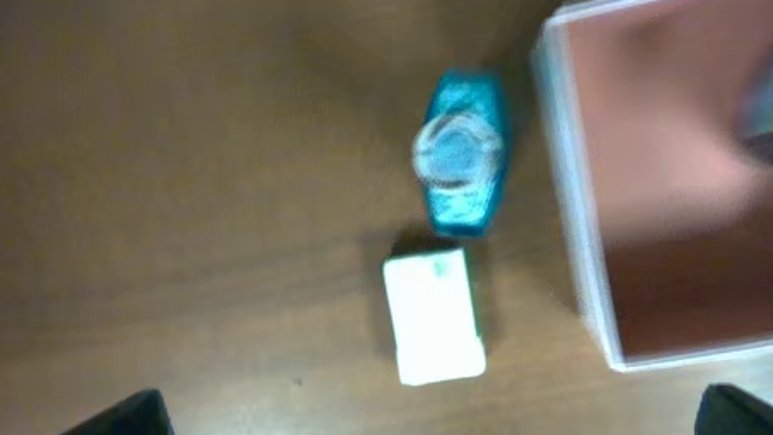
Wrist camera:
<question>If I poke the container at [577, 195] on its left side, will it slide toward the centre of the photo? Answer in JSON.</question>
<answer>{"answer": "no"}</answer>
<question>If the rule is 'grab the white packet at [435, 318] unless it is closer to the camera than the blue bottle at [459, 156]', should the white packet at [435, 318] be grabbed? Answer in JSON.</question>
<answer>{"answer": "yes"}</answer>
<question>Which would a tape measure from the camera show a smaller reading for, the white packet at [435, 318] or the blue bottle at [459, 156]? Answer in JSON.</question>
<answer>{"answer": "the blue bottle"}</answer>
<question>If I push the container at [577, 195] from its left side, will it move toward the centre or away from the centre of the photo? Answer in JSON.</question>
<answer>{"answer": "away from the centre"}</answer>
